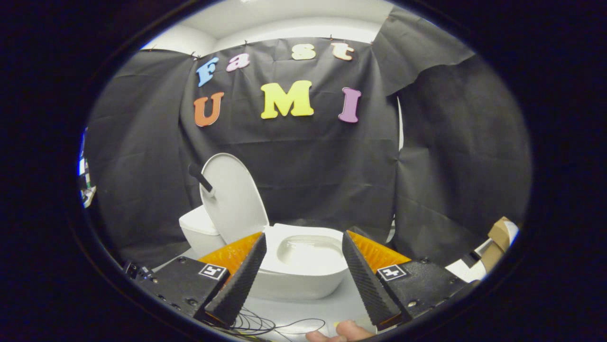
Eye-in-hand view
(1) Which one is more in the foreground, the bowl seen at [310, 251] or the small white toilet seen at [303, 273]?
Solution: small white toilet
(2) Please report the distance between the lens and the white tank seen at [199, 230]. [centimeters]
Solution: 34.2
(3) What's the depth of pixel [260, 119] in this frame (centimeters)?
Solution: 107.5
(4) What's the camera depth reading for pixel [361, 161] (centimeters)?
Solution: 114.3
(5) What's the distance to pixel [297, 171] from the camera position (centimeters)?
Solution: 117.9
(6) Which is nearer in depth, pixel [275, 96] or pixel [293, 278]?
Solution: pixel [293, 278]
